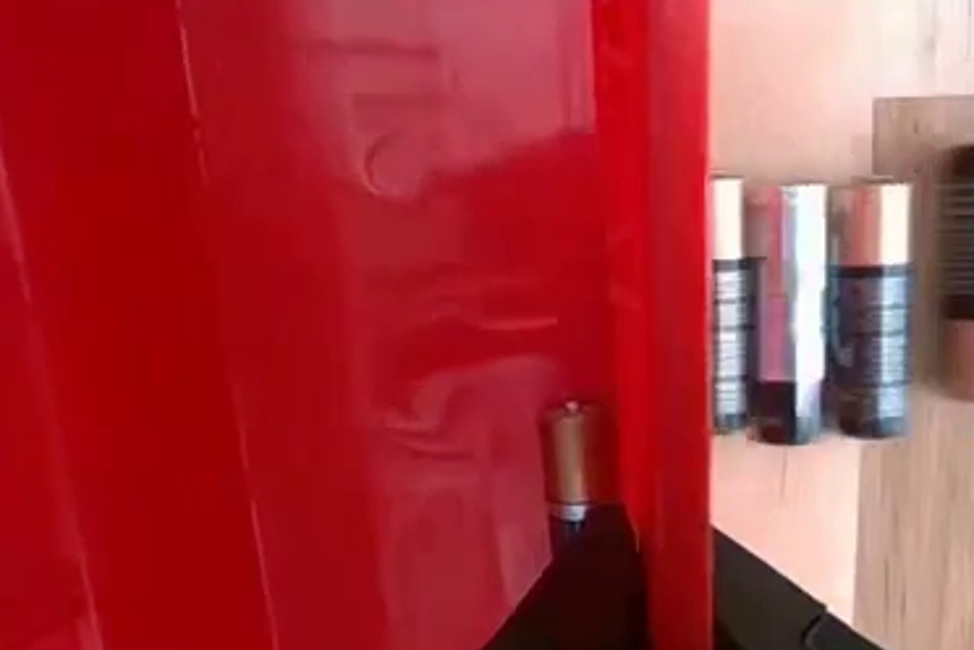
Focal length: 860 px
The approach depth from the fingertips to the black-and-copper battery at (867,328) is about 6.7 centimeters.
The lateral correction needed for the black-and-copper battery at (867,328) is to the right.
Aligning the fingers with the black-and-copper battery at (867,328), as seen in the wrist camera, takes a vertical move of 0.9 centimeters up.
